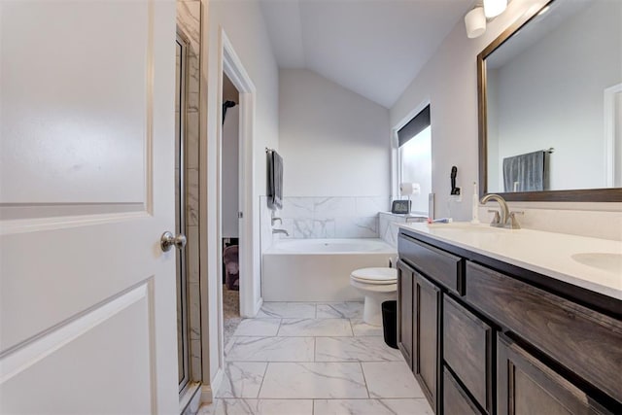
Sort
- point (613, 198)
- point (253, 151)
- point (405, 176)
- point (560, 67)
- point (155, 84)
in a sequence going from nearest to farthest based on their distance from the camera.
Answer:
point (155, 84)
point (613, 198)
point (560, 67)
point (253, 151)
point (405, 176)

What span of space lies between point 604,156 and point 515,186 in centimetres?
45

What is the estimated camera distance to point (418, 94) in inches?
108

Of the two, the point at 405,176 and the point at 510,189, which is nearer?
the point at 510,189

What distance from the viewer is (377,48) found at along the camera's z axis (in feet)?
8.64

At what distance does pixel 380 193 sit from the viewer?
3.85 metres

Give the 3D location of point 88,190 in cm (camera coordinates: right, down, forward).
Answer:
(-47, -3, 59)

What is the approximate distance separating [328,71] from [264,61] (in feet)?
3.27

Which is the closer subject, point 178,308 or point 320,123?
point 178,308

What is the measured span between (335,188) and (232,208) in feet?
4.64

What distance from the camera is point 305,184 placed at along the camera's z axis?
383 centimetres

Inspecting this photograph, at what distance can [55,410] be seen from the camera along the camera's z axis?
1.67 ft

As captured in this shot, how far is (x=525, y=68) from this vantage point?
139 cm

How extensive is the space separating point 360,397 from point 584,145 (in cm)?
156

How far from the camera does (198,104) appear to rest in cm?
144

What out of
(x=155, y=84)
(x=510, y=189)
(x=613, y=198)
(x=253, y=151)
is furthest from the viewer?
(x=253, y=151)

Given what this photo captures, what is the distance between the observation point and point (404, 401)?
147 centimetres

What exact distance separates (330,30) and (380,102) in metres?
1.31

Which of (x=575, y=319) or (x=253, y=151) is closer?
(x=575, y=319)

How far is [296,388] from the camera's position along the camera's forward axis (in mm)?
1577

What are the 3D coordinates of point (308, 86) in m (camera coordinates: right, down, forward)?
(-0.03, -1.67, 3.84)

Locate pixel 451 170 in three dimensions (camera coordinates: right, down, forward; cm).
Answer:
(104, -27, 206)

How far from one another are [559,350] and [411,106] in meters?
2.76
